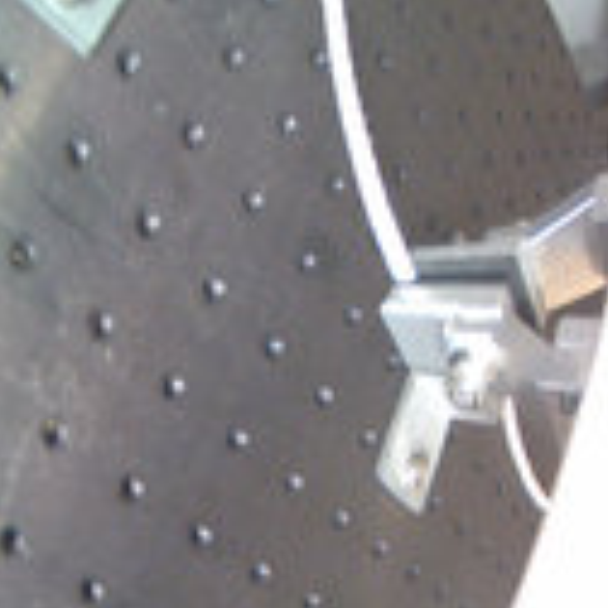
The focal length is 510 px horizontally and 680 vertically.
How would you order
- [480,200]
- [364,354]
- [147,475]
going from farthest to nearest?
[480,200], [364,354], [147,475]

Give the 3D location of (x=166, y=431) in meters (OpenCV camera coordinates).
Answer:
(-0.039, 0.027, 0.138)

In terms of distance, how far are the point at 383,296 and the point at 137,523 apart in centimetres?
10.8

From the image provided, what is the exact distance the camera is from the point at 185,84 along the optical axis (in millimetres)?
142

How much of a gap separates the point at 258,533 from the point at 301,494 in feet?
0.061

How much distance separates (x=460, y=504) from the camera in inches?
8.72

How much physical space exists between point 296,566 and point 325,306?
0.068 meters

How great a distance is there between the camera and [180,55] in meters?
0.141

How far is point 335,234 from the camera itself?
0.578 feet

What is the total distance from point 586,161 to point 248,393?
0.291m

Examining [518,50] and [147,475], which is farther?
[518,50]

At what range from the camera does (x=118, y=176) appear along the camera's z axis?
13.0 cm

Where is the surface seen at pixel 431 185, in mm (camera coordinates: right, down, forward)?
(55, -38, 209)

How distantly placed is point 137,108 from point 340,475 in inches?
4.49

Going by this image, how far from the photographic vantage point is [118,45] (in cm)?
12.9

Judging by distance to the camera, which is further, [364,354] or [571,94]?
[571,94]

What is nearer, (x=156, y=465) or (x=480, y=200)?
(x=156, y=465)

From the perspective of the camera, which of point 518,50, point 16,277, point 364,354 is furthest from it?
point 518,50

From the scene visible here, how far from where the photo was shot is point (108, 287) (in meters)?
0.128

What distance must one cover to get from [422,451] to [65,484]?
13.7cm

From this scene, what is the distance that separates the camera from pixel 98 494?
0.125 m

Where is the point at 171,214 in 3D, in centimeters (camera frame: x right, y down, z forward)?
(-3.8, -1.9, 13.9)

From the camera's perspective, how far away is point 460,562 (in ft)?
0.730
